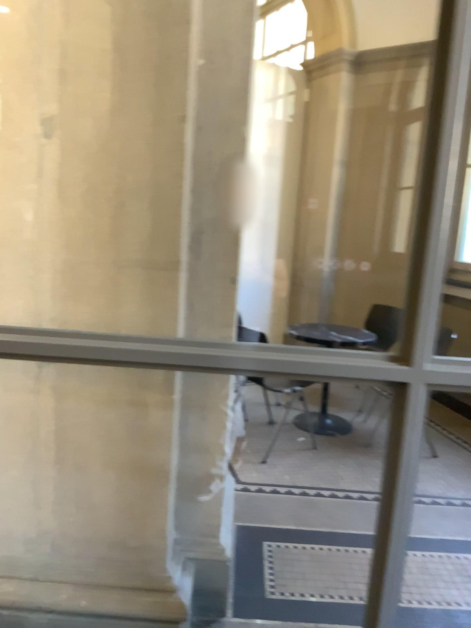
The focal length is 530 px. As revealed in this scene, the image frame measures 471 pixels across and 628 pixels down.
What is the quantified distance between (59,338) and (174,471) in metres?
0.87

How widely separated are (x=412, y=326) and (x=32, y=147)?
1.23 m

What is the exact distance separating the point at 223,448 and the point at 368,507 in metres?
1.30

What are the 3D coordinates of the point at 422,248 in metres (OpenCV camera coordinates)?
(0.44, -0.15, 1.26)

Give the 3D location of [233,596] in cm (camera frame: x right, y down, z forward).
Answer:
(-1, 113, 211)

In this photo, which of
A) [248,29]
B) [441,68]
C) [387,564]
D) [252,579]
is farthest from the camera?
[252,579]

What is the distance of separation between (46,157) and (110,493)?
44.0 inches

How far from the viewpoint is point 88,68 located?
1.57 meters

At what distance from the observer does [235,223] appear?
1.87 metres

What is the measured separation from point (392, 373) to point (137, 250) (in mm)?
862

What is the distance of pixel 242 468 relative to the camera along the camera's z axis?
319cm

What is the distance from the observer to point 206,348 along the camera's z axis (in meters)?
1.29

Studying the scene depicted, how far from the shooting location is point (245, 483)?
304 cm

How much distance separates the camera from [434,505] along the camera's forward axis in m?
2.91

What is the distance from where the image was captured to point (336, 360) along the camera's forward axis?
4.19ft

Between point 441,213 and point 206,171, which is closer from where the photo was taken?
point 441,213

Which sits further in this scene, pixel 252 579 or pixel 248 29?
pixel 252 579

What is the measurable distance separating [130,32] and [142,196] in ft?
1.55

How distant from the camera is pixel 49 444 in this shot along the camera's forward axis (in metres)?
1.78

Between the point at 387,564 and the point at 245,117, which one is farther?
the point at 245,117

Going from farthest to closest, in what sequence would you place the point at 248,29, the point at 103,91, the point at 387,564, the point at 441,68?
the point at 248,29 > the point at 103,91 > the point at 387,564 > the point at 441,68

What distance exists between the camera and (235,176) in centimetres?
179

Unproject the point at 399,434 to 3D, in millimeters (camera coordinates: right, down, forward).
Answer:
(399, 298, 1292)
